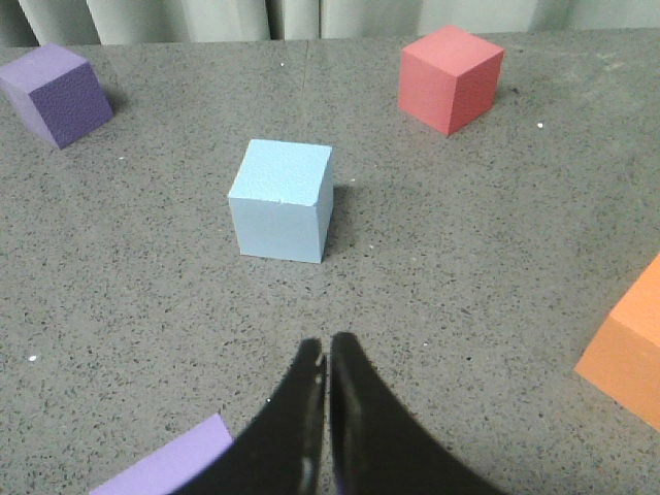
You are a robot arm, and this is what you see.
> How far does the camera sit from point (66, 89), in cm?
44.1 cm
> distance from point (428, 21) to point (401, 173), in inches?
10.5 in
